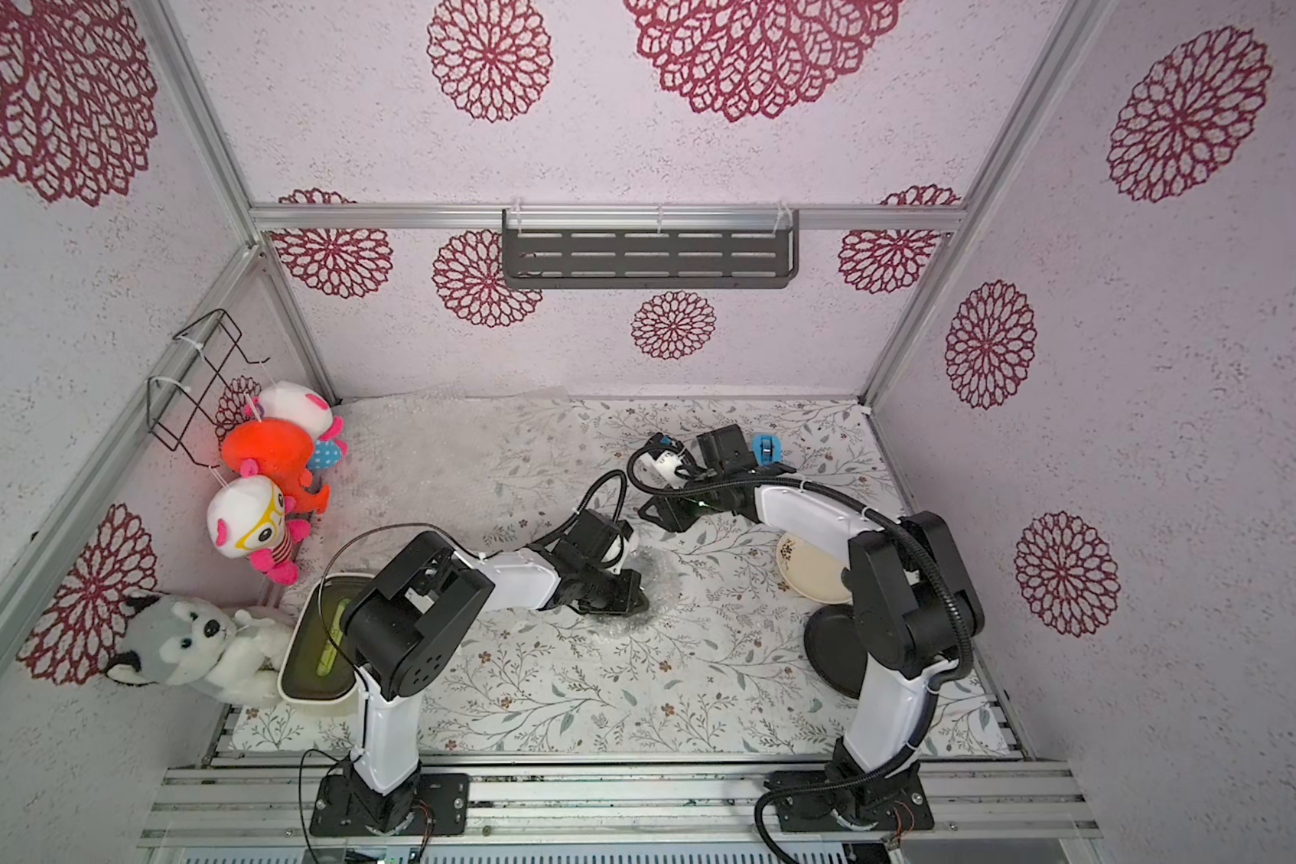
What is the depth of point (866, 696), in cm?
61.8
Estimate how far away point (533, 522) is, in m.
1.052
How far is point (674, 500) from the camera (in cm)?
86.3
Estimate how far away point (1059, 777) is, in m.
0.794
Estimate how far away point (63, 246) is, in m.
0.623
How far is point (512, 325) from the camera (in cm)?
114.4
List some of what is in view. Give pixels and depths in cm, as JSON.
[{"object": "white plush doll yellow glasses", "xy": [246, 516], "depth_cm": 81.4}, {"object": "red orange plush toy", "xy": [275, 449], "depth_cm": 89.8}, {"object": "grey husky plush toy", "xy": [236, 657], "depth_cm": 77.2}, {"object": "white pink plush toy", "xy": [299, 404], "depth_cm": 96.1}]
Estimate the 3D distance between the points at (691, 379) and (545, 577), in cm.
72.2
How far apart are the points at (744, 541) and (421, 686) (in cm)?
66.7
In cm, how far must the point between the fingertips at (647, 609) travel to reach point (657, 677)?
10.5
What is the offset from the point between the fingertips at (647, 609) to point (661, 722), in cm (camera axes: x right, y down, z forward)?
0.8, 13.7, -9.6
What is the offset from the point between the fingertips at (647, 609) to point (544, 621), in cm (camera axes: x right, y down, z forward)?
-16.8, 2.1, 0.3
